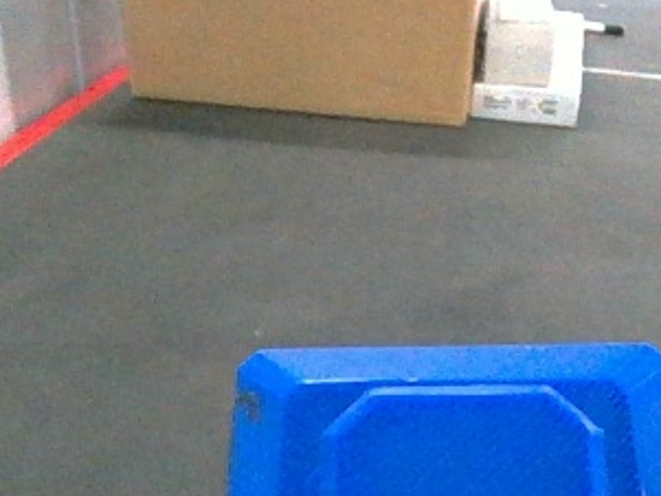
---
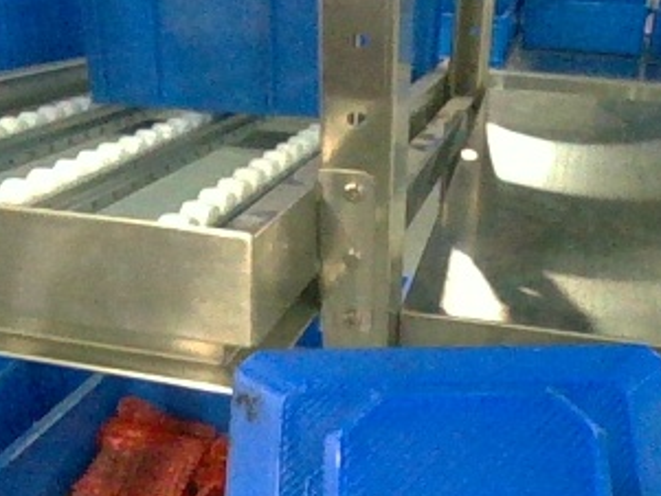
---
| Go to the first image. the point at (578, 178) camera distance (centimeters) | 102.9 |
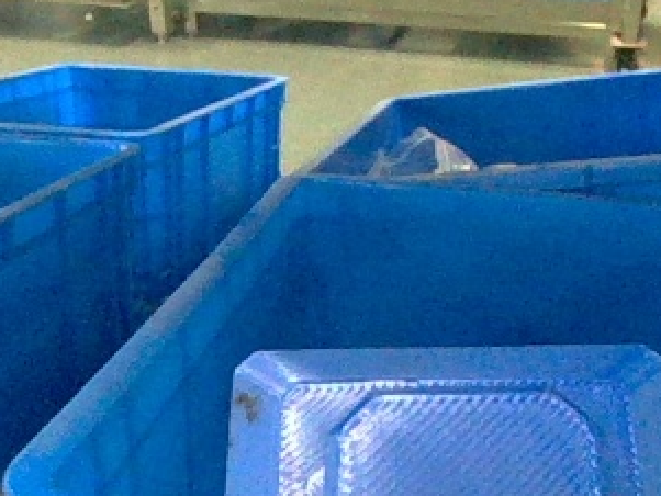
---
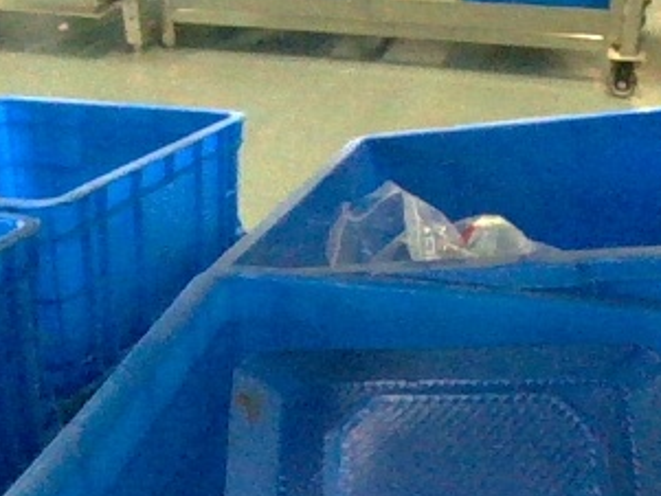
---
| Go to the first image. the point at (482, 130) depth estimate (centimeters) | 117.5 |
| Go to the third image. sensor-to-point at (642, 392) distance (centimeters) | 7.6 |
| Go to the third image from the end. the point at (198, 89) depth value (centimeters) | 100.5 |
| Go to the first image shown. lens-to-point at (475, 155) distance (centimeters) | 109.7 |
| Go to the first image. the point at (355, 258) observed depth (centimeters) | 83.8 |
